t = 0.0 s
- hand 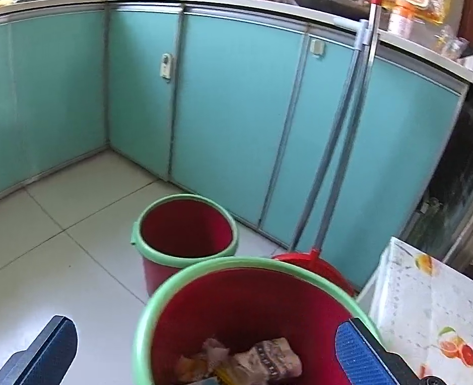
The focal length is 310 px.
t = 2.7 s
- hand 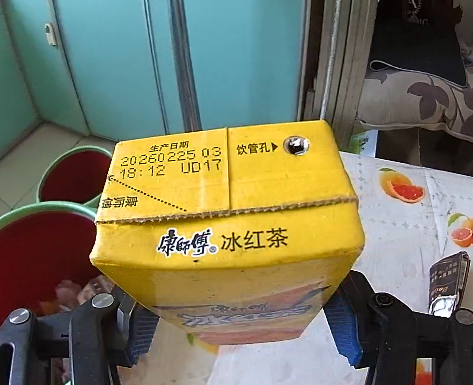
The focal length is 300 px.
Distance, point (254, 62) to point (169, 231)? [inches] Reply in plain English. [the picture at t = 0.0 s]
Just about 21.0 inches.

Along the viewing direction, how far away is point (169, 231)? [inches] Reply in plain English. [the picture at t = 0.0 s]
Roughly 32.1 inches.

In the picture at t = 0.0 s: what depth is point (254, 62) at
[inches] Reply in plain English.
32.7 inches.

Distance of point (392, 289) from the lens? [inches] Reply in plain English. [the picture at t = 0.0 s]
It's 15.0 inches away.

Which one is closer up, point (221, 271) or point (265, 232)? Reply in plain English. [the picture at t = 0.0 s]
Point (221, 271) is closer.

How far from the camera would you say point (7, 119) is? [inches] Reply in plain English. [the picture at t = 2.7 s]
42.1 inches.

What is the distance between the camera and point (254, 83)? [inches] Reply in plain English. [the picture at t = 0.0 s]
About 33.7 inches.

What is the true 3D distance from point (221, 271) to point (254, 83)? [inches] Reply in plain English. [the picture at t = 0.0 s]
Close to 26.3 inches.

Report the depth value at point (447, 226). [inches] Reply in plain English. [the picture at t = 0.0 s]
That's 22.3 inches.

